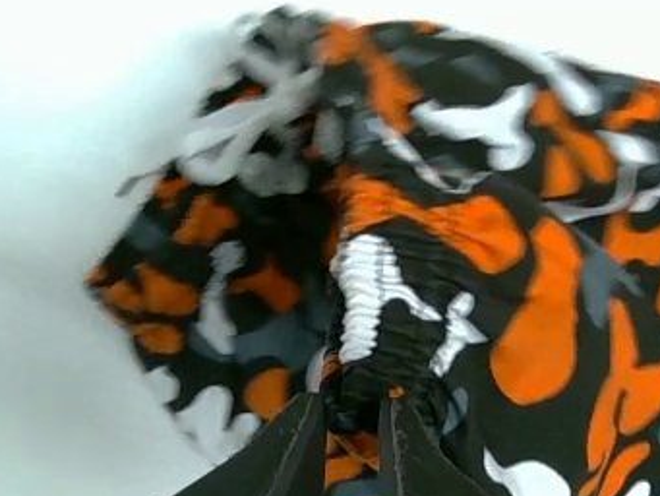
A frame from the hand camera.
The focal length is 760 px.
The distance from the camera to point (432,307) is 17 centimetres.
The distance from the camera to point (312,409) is 13 centimetres.
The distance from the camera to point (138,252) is 31 centimetres.
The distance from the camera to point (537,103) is 29 centimetres.
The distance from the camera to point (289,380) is 32 centimetres.
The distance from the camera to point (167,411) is 33 centimetres.
